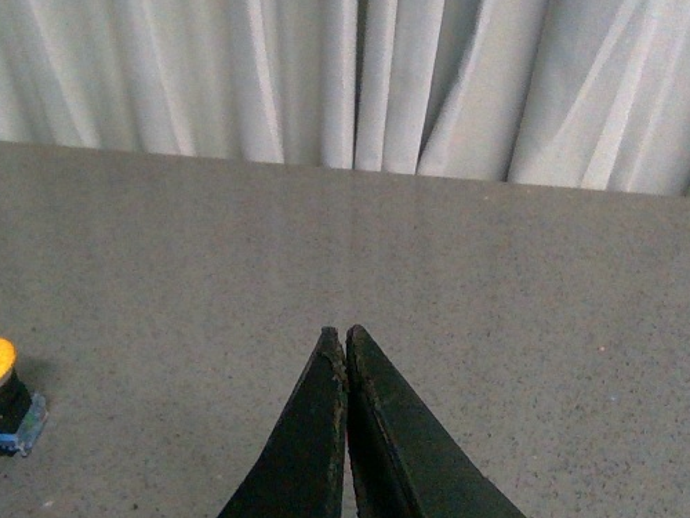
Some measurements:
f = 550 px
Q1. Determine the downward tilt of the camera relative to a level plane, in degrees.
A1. 36

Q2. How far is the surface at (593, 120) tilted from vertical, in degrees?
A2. 11

